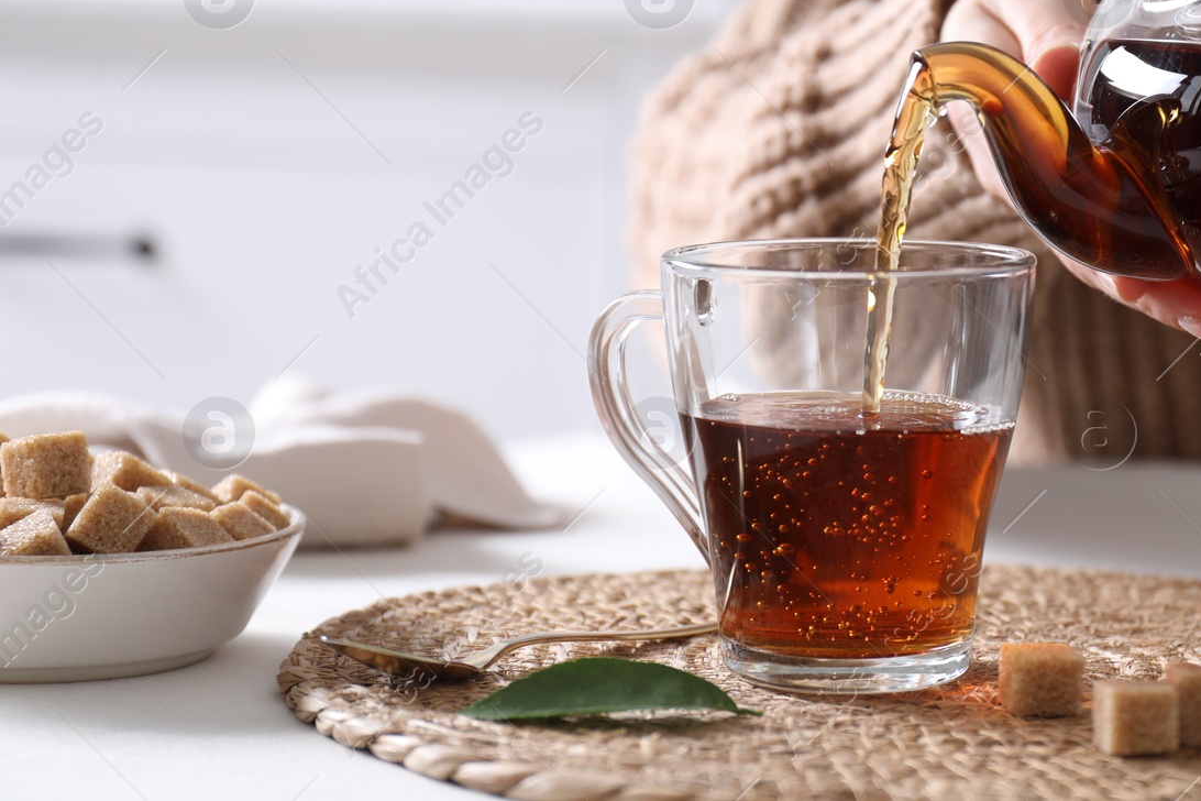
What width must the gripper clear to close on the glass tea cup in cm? About 10.7 centimetres
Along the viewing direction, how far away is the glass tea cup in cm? About 60.9 centimetres
